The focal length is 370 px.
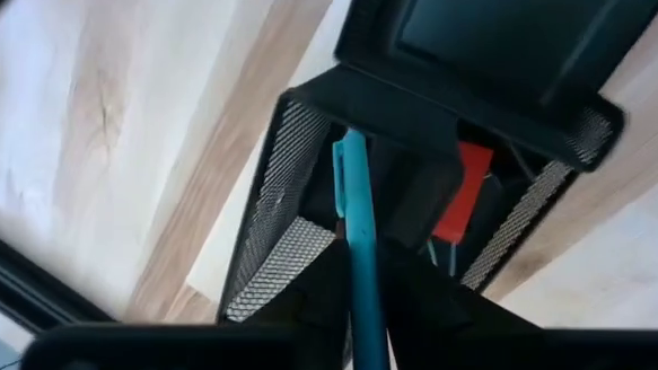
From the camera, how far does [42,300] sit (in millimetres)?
333

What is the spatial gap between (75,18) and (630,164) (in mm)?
309

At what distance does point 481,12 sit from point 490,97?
3.7 centimetres

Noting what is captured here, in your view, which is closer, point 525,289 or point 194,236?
point 525,289

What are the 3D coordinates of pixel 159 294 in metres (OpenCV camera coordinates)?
(-0.143, 0.093, 0.307)

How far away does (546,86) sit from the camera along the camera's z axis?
16.0cm

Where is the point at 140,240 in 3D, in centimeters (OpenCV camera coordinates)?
(-14.7, 4.4, 28.5)

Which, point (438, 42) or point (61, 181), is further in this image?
point (61, 181)

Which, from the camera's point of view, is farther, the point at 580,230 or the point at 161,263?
the point at 161,263

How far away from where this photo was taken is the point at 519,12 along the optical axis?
0.153 metres

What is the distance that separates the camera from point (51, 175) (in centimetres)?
28.5

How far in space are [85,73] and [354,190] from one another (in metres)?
0.223

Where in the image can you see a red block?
[464, 195]

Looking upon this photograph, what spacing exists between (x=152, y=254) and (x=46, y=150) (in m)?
0.110

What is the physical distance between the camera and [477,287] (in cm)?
19.1

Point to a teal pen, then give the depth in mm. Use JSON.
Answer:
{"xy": [353, 201], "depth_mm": 99}

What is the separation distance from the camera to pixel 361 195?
9.9 centimetres

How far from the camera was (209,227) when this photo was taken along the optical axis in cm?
25.8

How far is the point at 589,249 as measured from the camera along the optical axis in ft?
0.608
